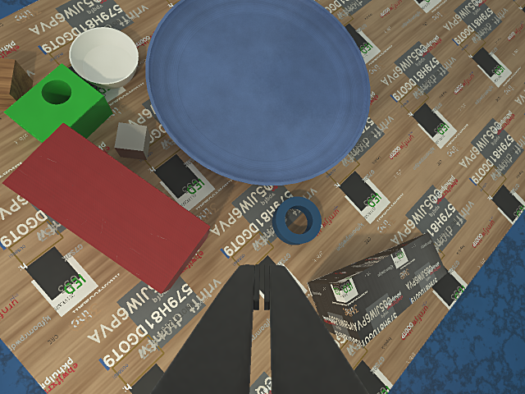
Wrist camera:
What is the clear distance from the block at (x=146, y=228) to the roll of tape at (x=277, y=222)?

7.4 cm

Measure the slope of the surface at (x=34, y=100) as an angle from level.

0 degrees

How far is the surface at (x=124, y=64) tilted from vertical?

90 degrees

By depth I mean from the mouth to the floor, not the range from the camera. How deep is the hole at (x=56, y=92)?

3.7 cm

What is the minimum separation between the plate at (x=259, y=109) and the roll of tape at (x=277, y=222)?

1.5 cm

